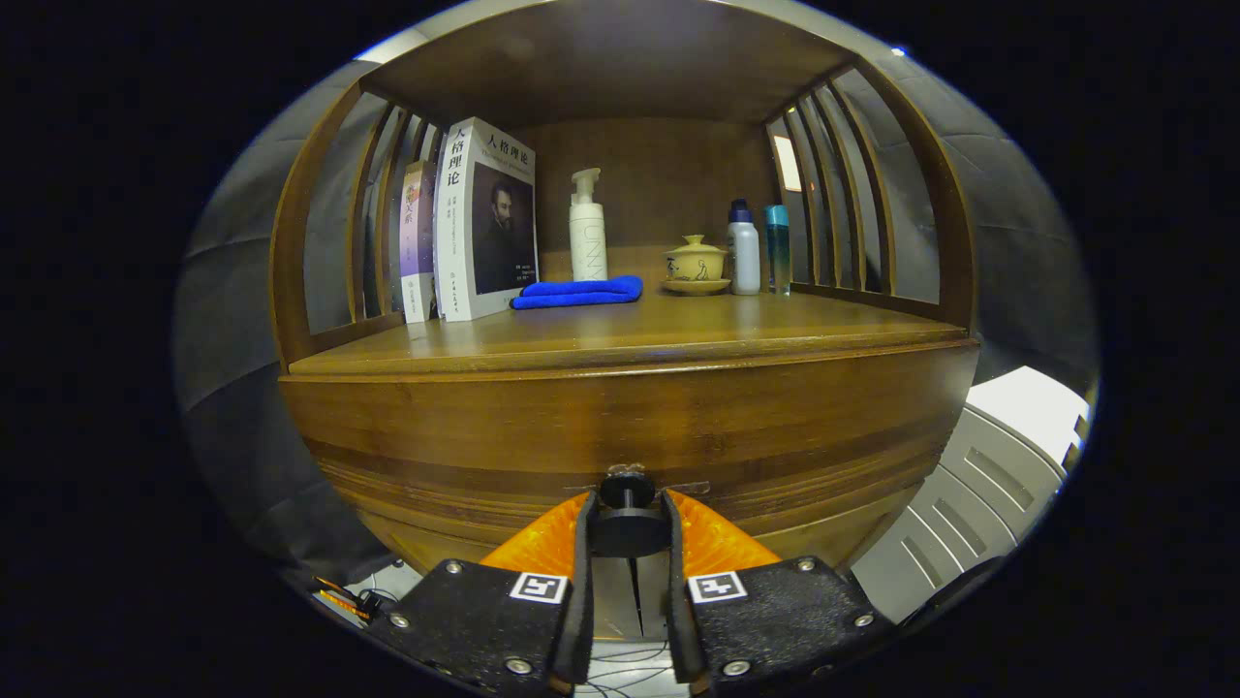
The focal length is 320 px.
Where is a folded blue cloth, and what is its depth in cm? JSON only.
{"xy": [579, 292], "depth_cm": 32.6}
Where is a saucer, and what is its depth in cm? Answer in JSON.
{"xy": [697, 287], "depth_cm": 35.0}
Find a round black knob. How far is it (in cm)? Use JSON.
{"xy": [628, 515], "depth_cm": 11.4}
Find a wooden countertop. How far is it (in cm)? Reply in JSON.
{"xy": [629, 335], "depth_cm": 16.3}
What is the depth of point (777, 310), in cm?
23.1
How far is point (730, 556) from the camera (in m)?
0.079
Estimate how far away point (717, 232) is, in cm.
44.6
